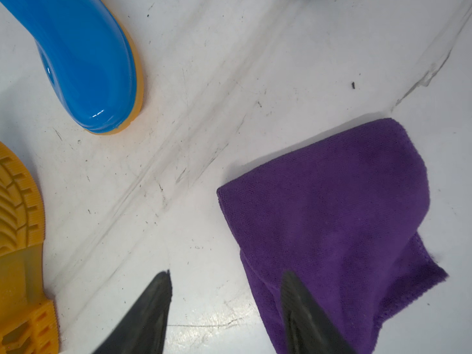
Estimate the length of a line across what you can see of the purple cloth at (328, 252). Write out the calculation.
Physical size ≈ 13.8 cm
Edges: (248, 282), (424, 217)
Size in pixels = √((424 − 248)² + (282 − 217)²) = 188 px
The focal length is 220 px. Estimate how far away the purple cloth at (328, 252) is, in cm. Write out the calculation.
Depth = focal length × physical size ÷ size in pixels = 220 × 13.8 ÷ 188 = 16.1 cm
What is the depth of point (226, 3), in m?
0.207
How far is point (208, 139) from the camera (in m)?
0.205
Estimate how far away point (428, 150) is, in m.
0.171
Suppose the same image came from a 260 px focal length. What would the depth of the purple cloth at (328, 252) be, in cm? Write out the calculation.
Depth = focal length × physical size ÷ size in pixels = 260 × 13.8 ÷ 188 = 19.1 cm
